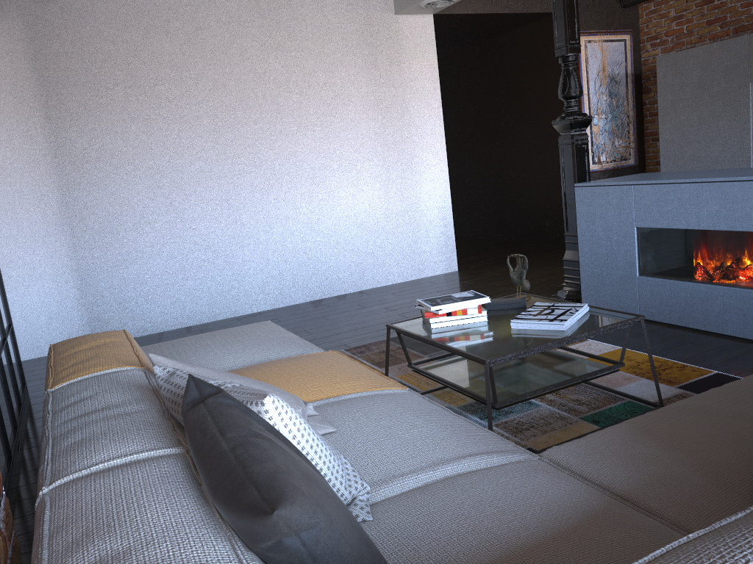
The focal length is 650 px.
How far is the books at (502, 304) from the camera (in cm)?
299.1
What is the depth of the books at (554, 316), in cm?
266.5
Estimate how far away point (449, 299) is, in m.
2.833
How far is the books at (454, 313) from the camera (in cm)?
282.6
